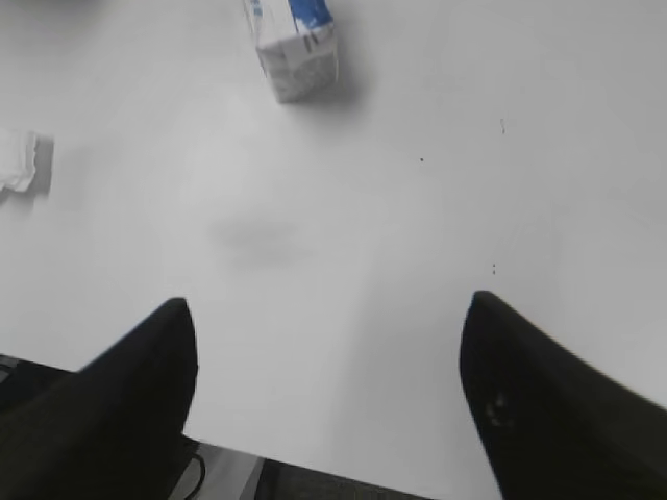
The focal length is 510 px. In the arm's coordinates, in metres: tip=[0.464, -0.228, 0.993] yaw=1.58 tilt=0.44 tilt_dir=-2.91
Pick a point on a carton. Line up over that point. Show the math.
Carton: pixel (296, 42)
Spot straight below the gripper: (357, 271)
Error right in the image ≈ -0.022 m
Error up in the image ≈ 0.106 m
Image right, in the arm's axes = (cos(yaw), sin(yaw)) = (cos(1.58), sin(1.58)) = (-0.009, 1.000)
Image up, in the arm's axes = (-sin(yaw), cos(yaw)) = (-1.000, -0.009)
Move = error right * image right + error up * image up = -0.022 * (-0.009, 1.000) + 0.106 * (-1.000, -0.009) = (-0.106, -0.023) m
Target = tip + move = (0.464, -0.228) + (-0.106, -0.023) = (0.358, -0.251) m
Length of the move = sqrt((-0.106)^2 + (-0.023)^2) = 0.108 m
Lined up already (within 0.02 m)? 0.108 >= 0.02, so no
